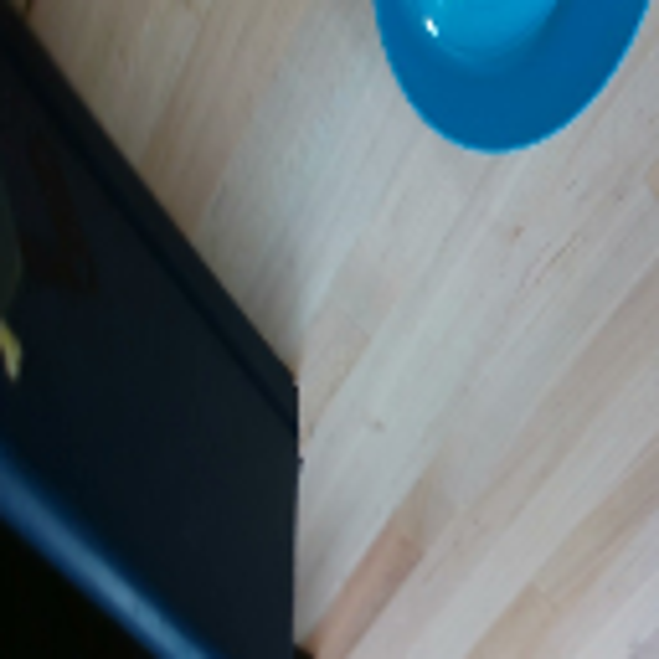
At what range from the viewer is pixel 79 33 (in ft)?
1.167

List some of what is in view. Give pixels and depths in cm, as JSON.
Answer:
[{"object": "bowl", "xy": [512, 59], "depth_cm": 36.1}]

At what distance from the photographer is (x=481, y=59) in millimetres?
363

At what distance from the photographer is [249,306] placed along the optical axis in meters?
0.409

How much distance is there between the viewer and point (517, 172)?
37.4 centimetres

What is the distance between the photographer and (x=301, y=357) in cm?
41.9

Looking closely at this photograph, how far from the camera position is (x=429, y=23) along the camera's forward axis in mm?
361

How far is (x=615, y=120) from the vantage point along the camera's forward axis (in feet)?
1.191

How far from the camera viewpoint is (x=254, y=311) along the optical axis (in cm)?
41.0
